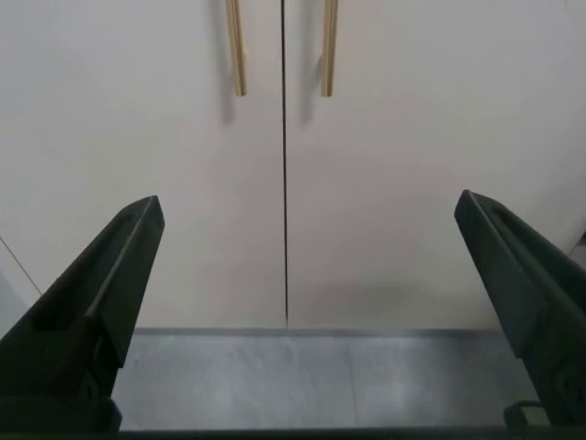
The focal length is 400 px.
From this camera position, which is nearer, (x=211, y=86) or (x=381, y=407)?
(x=211, y=86)

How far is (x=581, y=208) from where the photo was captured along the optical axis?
1.568 ft

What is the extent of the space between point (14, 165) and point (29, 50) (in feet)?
0.457

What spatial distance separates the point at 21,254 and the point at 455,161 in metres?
0.553

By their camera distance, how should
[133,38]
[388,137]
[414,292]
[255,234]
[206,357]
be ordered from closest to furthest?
[133,38]
[388,137]
[255,234]
[414,292]
[206,357]

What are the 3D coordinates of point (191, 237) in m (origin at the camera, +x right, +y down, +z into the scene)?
(-0.130, 0.022, 0.500)

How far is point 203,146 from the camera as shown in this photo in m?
0.403

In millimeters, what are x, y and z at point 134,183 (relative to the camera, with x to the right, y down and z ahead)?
(-176, -40, 435)

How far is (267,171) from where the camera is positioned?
429mm

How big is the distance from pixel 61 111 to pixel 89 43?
80 millimetres

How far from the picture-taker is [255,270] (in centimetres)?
55.5

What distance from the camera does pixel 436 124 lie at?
393mm

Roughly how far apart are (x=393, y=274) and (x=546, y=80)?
301mm

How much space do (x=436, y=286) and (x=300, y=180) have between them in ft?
0.954

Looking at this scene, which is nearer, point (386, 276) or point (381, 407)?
point (386, 276)

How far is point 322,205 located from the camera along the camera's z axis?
1.533ft

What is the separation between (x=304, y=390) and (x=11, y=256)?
0.513m

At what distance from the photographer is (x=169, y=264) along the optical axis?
537 millimetres

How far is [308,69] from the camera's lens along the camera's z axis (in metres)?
0.350

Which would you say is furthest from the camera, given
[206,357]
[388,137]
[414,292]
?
[206,357]

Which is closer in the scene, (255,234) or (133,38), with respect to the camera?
(133,38)

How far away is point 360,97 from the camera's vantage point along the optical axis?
0.371 metres

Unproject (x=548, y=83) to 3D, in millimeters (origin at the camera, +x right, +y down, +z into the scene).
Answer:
(233, -124, 366)
